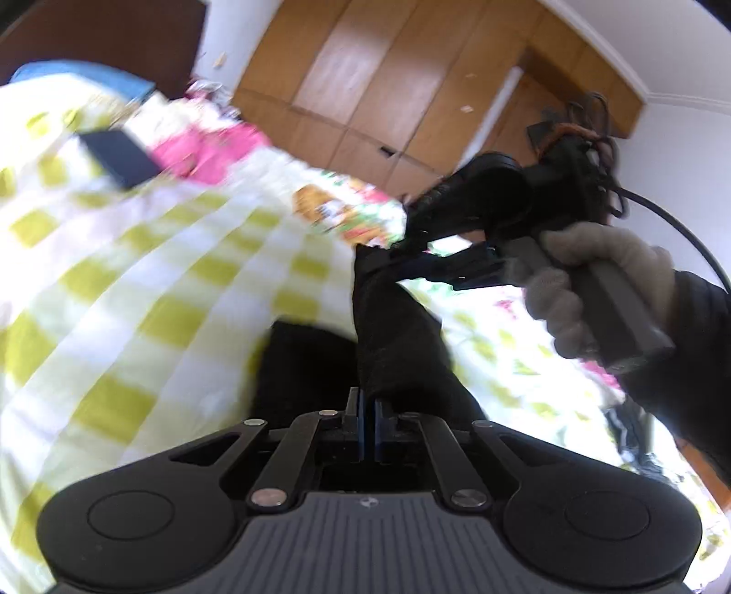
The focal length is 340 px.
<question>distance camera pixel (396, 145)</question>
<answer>Pixel (396, 145) sits about 85.1 in away.</answer>
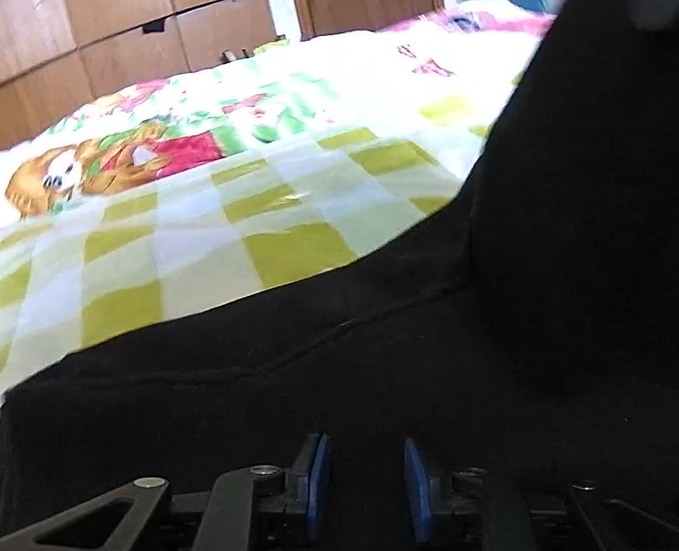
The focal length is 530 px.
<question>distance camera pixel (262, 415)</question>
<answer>Pixel (262, 415) sits about 6.6 in away.</answer>
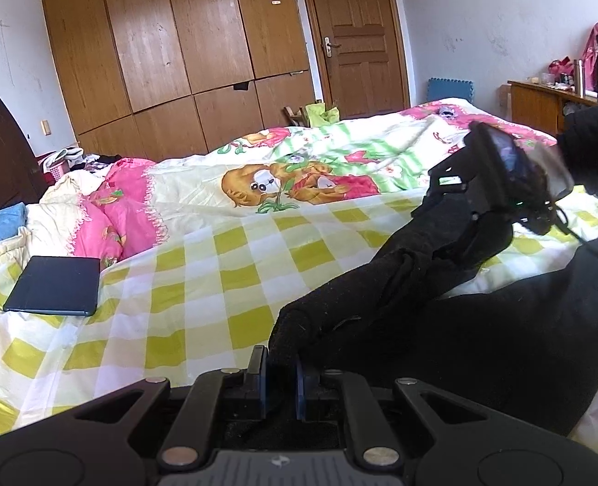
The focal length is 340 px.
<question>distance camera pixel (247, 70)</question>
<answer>Pixel (247, 70) sits about 82.5 in away.</answer>
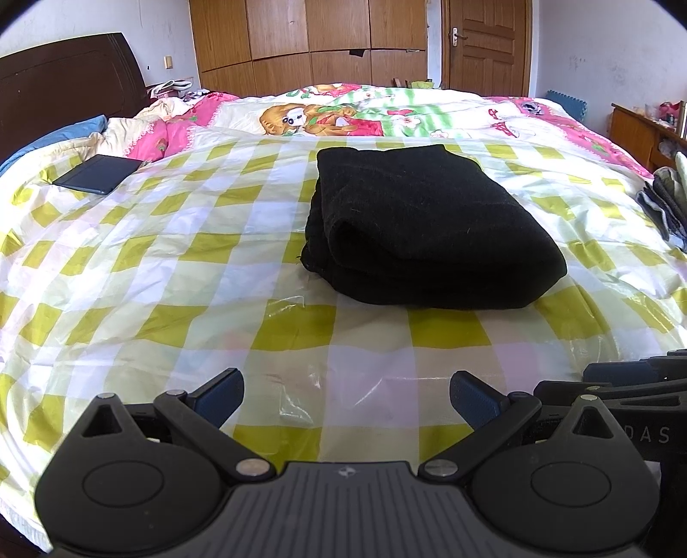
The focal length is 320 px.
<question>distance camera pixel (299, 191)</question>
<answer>Pixel (299, 191) sits about 15.6 in away.</answer>
